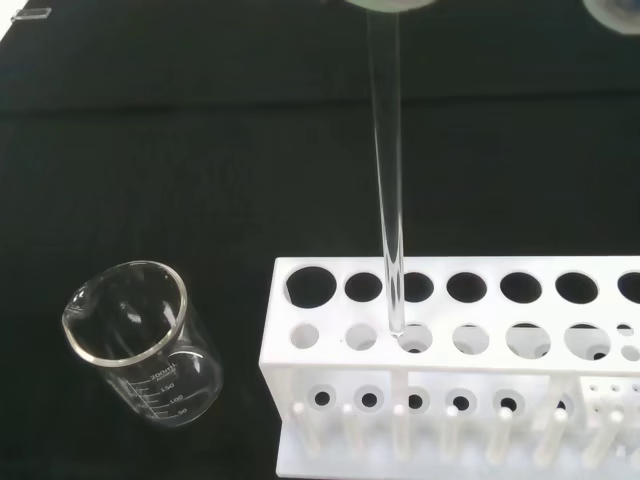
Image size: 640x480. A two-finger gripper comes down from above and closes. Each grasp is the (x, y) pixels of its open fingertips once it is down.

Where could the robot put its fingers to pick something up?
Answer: [[73, 381], [206, 292]]

